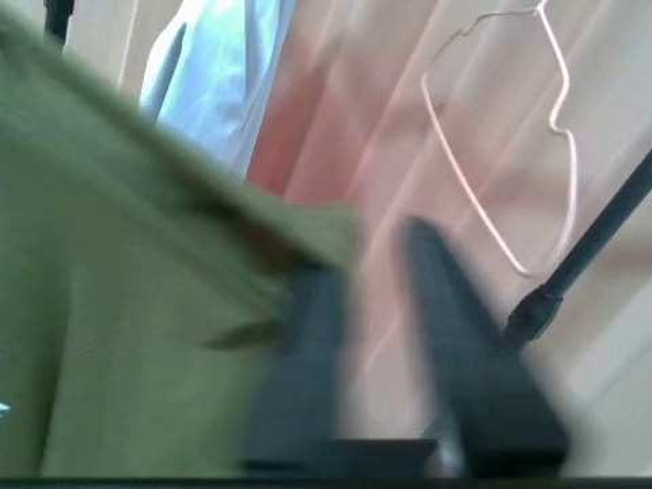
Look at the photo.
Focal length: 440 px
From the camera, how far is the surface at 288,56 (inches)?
29.5 in.
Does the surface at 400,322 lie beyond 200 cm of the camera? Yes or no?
No.
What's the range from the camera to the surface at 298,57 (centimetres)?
74.2 cm.
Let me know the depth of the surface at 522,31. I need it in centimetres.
61.0 cm.
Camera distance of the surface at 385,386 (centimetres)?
92.1 cm.
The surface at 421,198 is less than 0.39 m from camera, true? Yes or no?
No.
